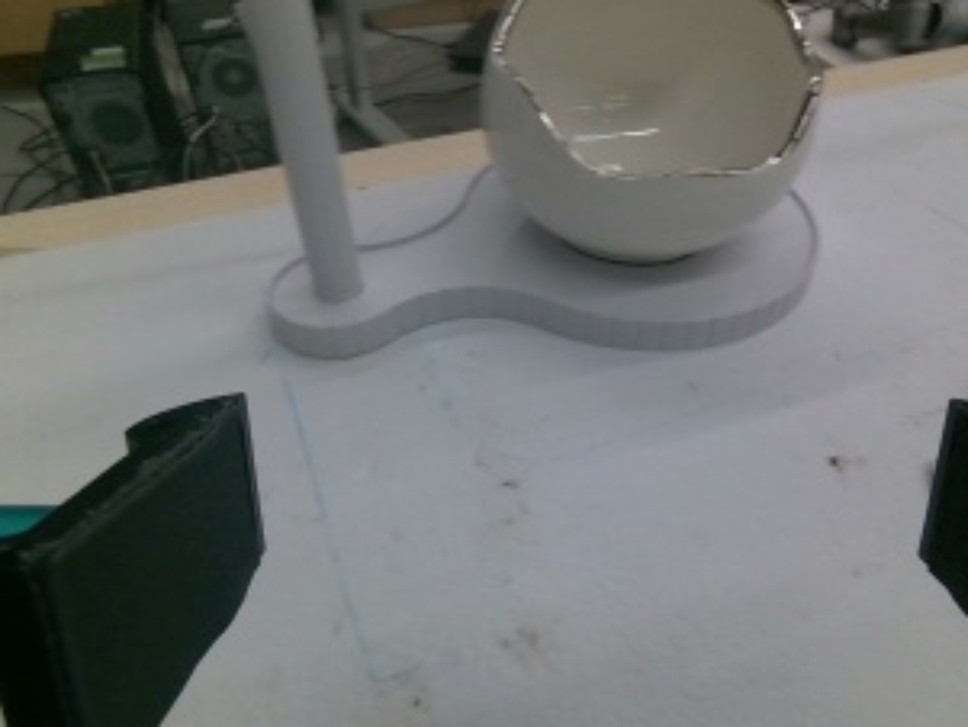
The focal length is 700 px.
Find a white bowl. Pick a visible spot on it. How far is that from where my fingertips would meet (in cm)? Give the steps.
Where the fingertips would meet: at (580, 432), depth: about 11.4 cm
White bowl: at (651, 94), depth: about 33.4 cm
Ahead = object depth - fingertip depth = 33.4 - 11.4 = 22.0 cm
Right of the fingertips: about 5.3 cm
Down from the fingertips: about -14.7 cm
Total distance = sqrt(ahead^2 + right^2 + down^2) = sqrt(22.0^2 + 5.3^2 + (-14.7)^2) = 27.0 cm
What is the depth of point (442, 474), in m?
0.241
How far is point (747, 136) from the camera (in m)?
0.305
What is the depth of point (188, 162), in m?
1.446
